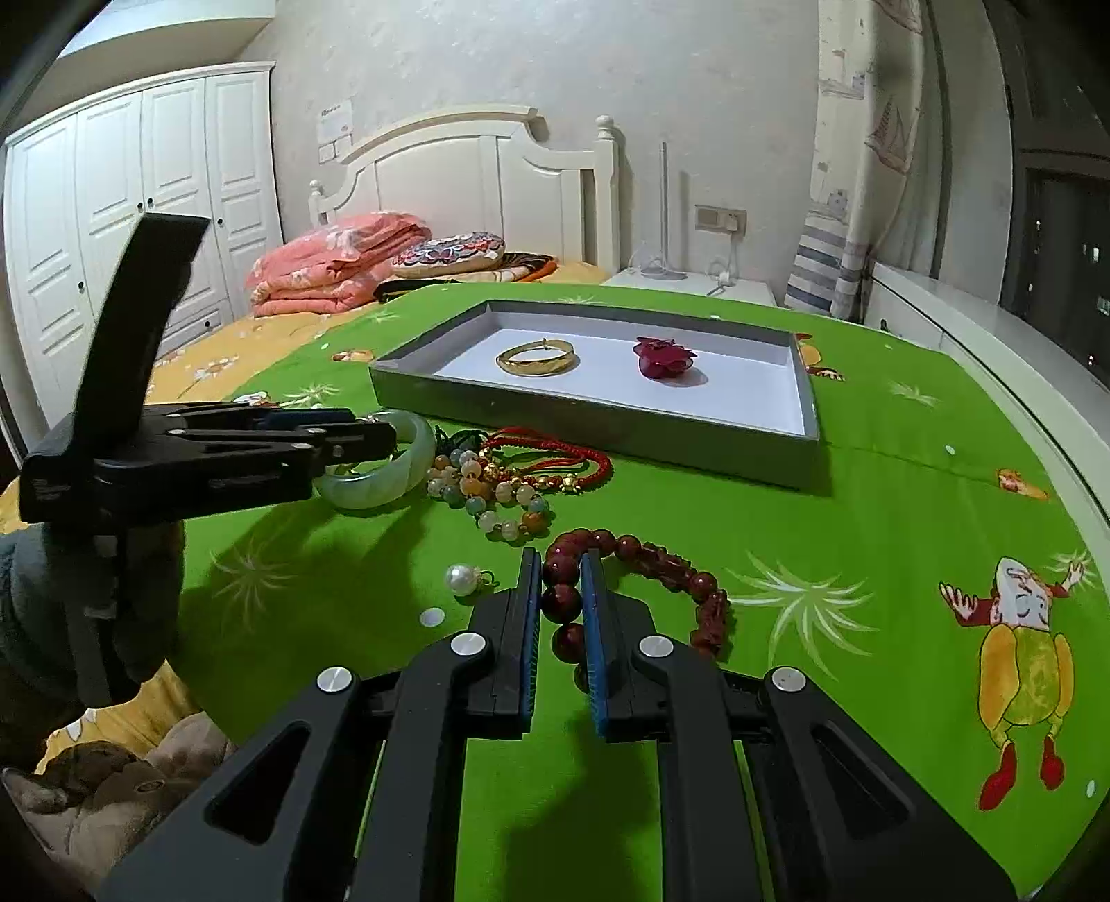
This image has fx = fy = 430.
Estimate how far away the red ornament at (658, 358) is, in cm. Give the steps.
True size ≈ 3.9 cm
Edge pixels: (638, 357), (692, 362)
Size in pixels = √((692 − 638)² + (362 − 357)²) = 54 px
Distance = focal length × true size ÷ size in pixels = 430 × 3.9 ÷ 54 = 31.1 cm
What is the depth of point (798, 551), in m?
0.170
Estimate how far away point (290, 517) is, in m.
0.206
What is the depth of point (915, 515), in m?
0.175
